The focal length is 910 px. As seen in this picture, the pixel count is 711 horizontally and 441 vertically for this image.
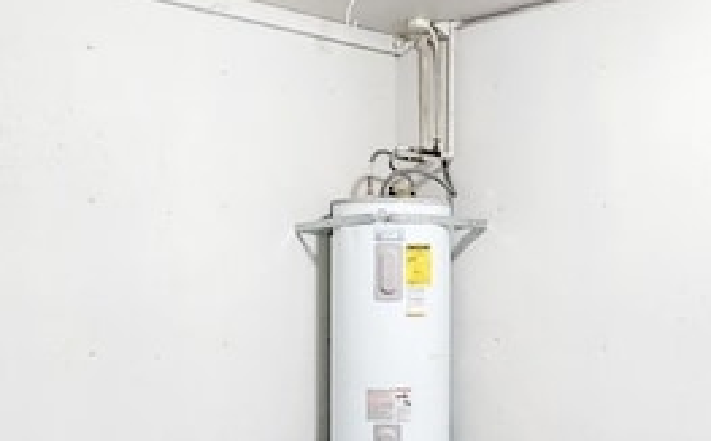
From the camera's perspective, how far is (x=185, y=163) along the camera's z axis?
365cm

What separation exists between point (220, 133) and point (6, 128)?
836mm

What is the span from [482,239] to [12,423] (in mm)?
1954

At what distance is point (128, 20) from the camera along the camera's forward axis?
350 cm

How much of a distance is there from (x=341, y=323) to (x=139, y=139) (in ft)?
3.54

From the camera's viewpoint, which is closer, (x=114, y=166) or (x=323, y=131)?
(x=114, y=166)

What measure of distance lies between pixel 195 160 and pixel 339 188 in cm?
75

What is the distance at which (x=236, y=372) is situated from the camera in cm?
379

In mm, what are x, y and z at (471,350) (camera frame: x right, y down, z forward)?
(523, 570, 4023)

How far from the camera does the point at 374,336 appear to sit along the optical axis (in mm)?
3710

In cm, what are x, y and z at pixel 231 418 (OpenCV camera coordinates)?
(-48, 78, 377)

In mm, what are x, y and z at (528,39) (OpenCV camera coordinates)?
(744, -775, 3813)

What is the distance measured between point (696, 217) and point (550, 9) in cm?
111

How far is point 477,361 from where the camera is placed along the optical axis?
13.1 feet

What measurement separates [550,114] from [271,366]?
61.7 inches

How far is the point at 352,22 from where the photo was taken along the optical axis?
4158mm

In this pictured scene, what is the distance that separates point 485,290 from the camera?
3970 millimetres

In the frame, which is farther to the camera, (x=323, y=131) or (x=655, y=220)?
(x=323, y=131)

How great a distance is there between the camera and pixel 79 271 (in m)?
3.37

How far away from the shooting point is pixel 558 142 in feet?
12.1
